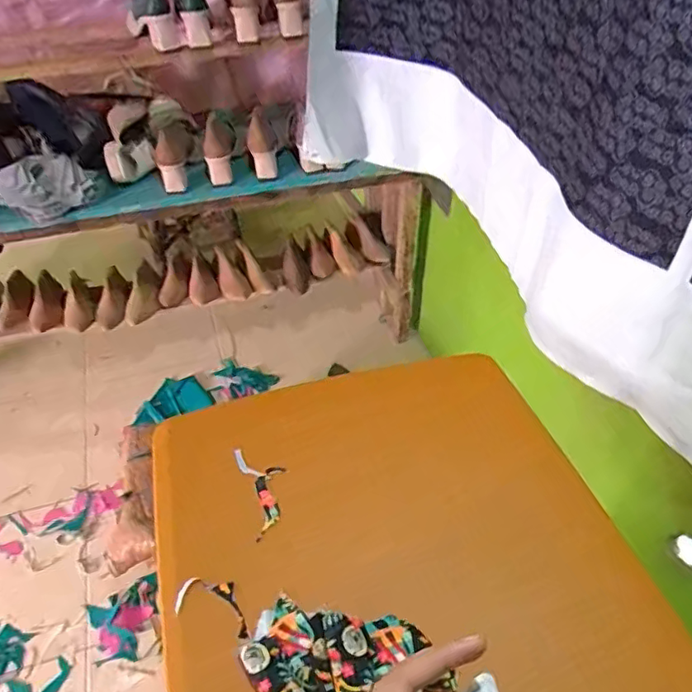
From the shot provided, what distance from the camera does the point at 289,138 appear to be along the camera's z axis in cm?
135.0

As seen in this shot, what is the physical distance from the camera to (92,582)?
4.177 ft

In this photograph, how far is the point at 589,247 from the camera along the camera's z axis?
86.0cm

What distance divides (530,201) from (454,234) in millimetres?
513

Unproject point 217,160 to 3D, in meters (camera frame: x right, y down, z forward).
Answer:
(-0.273, -0.393, 1.313)

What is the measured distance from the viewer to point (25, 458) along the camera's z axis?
5.040 feet

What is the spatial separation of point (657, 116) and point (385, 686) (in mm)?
678

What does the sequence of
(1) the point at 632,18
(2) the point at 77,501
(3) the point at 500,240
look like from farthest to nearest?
(2) the point at 77,501 > (3) the point at 500,240 > (1) the point at 632,18

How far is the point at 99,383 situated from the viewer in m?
1.71

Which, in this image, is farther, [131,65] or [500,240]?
[131,65]

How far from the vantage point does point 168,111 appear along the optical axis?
1.35 meters

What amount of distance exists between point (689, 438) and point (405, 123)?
0.90 m

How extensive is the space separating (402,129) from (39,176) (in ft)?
2.48

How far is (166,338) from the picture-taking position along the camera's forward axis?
1738mm

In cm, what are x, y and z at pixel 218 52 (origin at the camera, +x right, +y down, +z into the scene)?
(-26.9, -62.3, 133.0)

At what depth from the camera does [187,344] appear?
5.760 ft

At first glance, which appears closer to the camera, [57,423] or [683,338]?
[683,338]

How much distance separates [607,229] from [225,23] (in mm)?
988

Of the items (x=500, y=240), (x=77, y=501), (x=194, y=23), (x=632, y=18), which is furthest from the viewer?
(x=77, y=501)

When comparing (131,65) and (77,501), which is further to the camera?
(77,501)

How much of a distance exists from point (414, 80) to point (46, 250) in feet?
3.61

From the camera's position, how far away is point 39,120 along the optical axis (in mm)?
1396

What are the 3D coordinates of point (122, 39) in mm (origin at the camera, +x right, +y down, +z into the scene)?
(-458, -628, 1300)
